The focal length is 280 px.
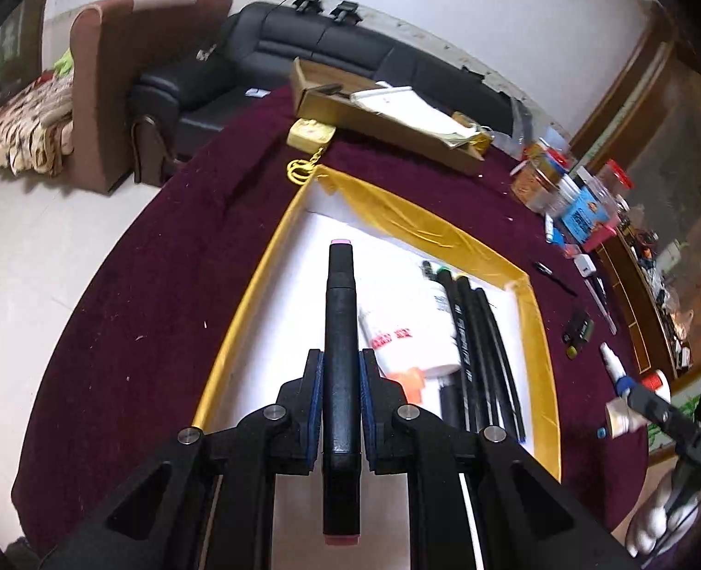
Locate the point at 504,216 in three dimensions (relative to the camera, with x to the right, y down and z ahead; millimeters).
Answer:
(251, -110, 404)

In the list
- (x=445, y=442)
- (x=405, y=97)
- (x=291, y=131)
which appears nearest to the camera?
(x=445, y=442)

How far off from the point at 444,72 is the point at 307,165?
1.423m

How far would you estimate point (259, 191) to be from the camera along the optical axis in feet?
0.717

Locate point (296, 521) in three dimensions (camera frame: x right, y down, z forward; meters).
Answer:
(-0.025, 0.118, 0.103)

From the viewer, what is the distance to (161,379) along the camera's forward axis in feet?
0.383

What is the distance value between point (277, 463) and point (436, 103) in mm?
1604

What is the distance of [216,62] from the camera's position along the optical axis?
36.00 inches

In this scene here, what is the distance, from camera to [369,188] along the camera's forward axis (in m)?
0.208

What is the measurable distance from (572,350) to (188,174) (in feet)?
1.531

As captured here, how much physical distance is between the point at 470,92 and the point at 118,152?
177.8 centimetres

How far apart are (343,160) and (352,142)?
5.7 centimetres

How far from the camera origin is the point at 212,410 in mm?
96

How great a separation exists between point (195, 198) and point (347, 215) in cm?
12.2

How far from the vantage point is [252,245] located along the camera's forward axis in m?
0.189

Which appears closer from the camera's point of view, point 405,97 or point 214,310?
point 214,310

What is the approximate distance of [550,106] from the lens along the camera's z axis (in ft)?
4.083

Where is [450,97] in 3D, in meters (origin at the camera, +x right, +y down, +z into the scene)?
(0.538, -0.991, 1.204)

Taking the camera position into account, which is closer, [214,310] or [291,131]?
[214,310]

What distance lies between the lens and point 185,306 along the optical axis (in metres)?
0.145

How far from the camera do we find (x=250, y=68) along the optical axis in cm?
101.8

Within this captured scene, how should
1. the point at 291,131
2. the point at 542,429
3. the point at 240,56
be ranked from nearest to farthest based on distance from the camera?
the point at 542,429
the point at 291,131
the point at 240,56

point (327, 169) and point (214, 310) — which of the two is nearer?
point (214, 310)
